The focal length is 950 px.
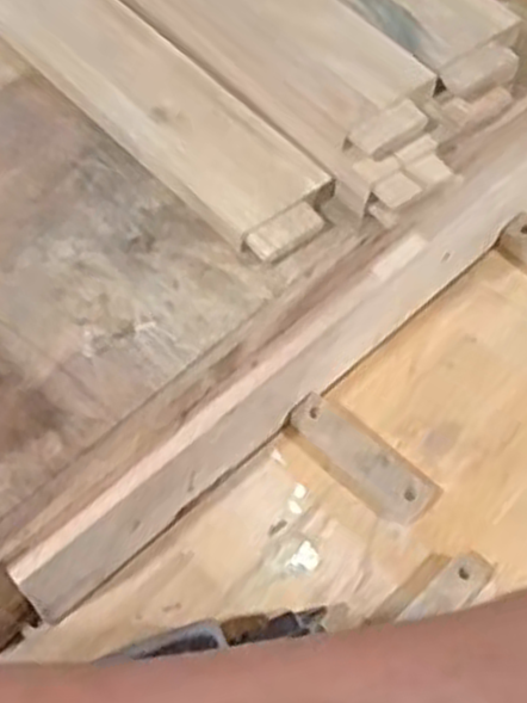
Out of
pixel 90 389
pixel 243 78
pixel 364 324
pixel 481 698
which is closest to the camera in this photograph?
pixel 481 698

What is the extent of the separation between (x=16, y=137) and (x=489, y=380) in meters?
0.378

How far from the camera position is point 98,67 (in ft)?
2.081

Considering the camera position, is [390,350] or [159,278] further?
[390,350]

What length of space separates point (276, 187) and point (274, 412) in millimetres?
162

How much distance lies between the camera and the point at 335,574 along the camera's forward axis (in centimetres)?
64.1

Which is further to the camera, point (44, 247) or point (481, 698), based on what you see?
point (44, 247)

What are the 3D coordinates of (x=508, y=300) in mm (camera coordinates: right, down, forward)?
(194, -40, 750)

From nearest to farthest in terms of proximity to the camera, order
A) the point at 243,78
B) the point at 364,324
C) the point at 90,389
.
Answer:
the point at 90,389, the point at 243,78, the point at 364,324

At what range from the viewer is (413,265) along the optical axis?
0.657 meters

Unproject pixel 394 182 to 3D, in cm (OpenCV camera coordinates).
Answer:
(7.9, -10.1, 57.4)

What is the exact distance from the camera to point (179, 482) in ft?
2.004

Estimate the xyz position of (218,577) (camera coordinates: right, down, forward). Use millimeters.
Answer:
(-30, 152, 632)

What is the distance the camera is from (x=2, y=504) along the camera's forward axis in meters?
0.503

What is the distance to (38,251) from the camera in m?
0.588

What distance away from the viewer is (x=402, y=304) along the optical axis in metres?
0.708

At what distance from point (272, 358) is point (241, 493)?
115mm

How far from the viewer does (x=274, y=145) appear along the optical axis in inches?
23.26

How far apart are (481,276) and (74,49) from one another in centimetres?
35.2

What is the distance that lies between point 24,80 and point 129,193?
126 mm

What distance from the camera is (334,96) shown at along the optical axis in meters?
0.586

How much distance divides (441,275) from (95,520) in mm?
329

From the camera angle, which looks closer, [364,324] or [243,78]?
[243,78]
